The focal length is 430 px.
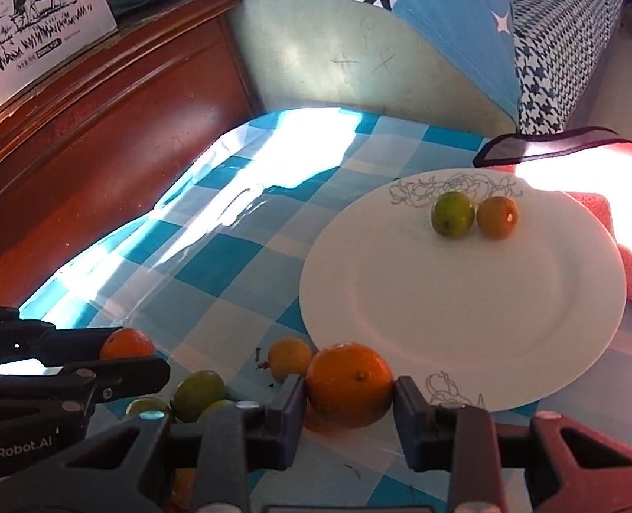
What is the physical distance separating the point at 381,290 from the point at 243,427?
196 mm

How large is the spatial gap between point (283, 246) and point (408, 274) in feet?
0.35

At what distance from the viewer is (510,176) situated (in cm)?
30.8

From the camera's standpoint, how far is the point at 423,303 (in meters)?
0.26

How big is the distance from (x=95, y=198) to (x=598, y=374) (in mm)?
444

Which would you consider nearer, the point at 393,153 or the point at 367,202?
the point at 367,202

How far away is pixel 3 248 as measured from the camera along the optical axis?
330 millimetres

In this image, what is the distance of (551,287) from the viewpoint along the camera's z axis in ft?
0.77

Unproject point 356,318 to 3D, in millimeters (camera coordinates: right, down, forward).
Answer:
(24, 37, 257)

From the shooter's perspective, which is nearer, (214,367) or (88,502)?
(88,502)

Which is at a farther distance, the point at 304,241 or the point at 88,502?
the point at 304,241

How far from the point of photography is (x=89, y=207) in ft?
1.31

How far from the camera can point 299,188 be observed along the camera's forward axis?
392 millimetres

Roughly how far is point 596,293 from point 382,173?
0.22m

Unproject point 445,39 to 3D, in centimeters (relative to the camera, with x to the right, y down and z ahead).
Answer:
(10.9, -19.2, 34.0)

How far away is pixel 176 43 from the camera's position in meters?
0.42

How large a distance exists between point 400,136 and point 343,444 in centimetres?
30.1

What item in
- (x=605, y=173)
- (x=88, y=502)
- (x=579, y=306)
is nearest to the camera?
(x=88, y=502)

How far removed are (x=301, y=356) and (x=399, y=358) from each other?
0.174ft

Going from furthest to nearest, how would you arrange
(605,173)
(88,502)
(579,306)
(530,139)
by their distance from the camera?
(530,139), (605,173), (579,306), (88,502)

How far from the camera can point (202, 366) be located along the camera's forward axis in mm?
274

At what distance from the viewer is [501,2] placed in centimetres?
30.8

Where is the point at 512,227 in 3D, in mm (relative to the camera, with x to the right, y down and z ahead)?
(128, -20, 267)
